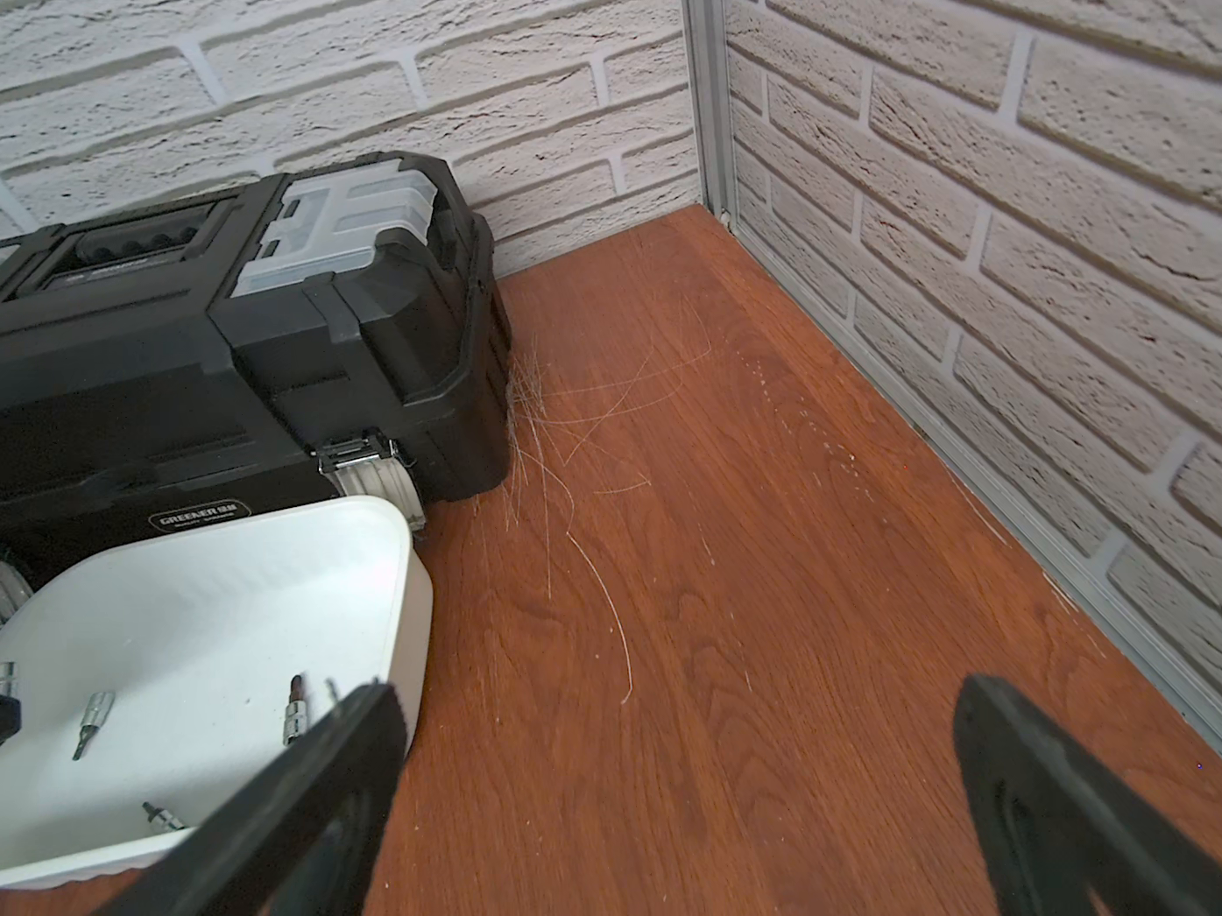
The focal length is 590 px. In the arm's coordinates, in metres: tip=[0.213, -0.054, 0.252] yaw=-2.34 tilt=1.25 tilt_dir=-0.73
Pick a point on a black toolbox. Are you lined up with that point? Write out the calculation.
Black toolbox: at (144, 373)
Where the gripper would land, going straight down: (754, 911)
Offset right in the picture ≈ -0.305 m
Offset up in the picture ≈ 0.194 m
Picture right, in the arm's axes = (cos(yaw), sin(yaw)) = (cos(-2.34), sin(-2.34)) = (-0.696, -0.718)
Picture up, in the arm's axes = (-sin(yaw), cos(yaw)) = (0.718, -0.696)
Move = offset right × picture right + offset up × picture up = -0.305 × (-0.696, -0.718) + 0.194 × (0.718, -0.696) = (0.352, 0.084) m
New position = tip + move = (0.213, -0.054) + (0.352, 0.084) = (0.565, 0.030) m
Length of the move = √(0.352² + 0.084²) = 0.362 m
Lined up (within 0.02 m)? 0.362 ≥ 0.02, so no
